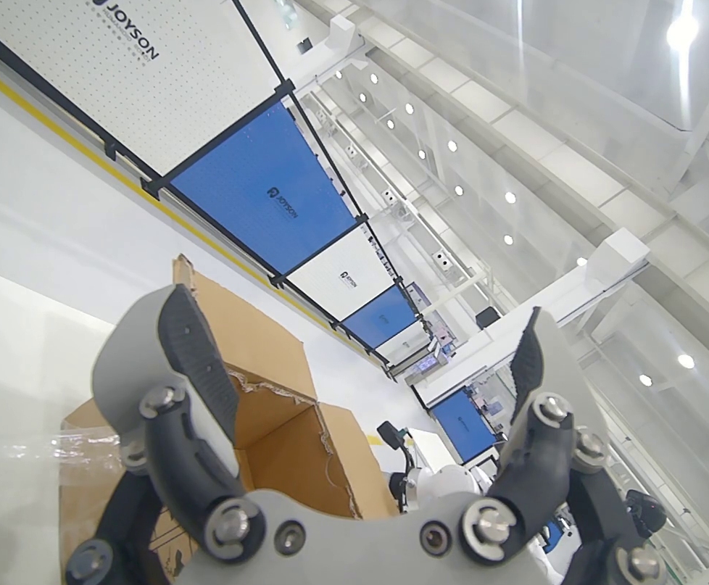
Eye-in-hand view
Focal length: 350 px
**Question:** What's the range from the camera to the surface at <512, 67>?
**Answer:** 8.60 m.

**Question:** I'm trying to figure out how much farther back the surface at <267, 11> is than the surface at <668, 290>. Any idea?
**Answer:** 3.22 m.

**Question:** Depth estimate for the surface at <350, 252>, please.
**Answer:** 3.83 m.

**Question:** How far back from the lens is the surface at <647, 391>?
**Answer:** 8.63 m.

